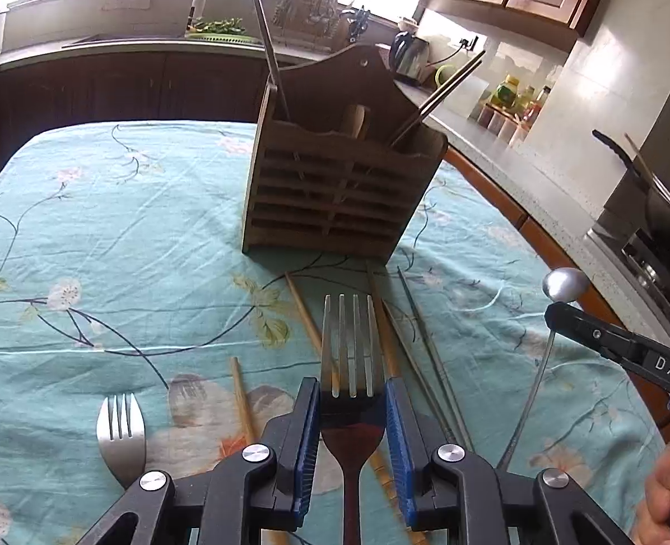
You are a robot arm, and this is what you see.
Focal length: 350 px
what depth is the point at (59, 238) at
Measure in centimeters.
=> 25.2 centimetres
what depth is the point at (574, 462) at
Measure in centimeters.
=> 23.4 centimetres
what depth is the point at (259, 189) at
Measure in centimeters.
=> 27.9 centimetres
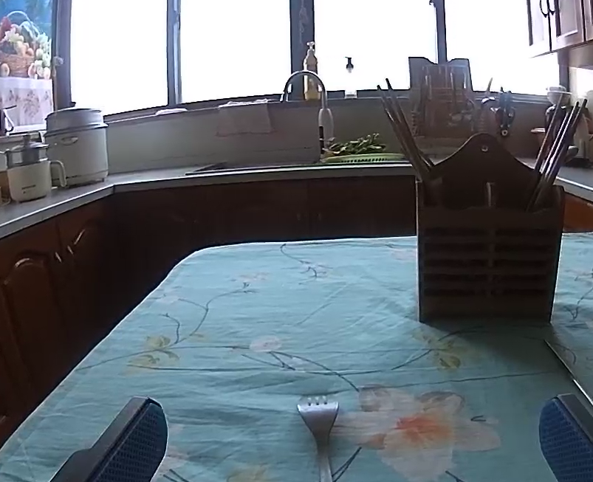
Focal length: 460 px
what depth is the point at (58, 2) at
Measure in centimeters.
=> 216.4 centimetres
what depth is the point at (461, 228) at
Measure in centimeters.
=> 44.7 centimetres
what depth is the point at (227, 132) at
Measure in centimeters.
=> 215.9 centimetres
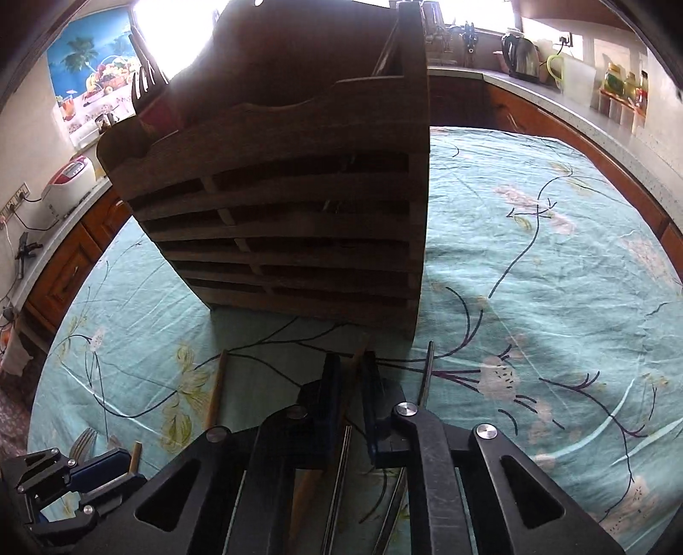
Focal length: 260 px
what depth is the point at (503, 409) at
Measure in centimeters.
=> 9.0 centimetres
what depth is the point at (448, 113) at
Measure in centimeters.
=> 74.7 centimetres
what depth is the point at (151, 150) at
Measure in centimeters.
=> 6.3 centimetres
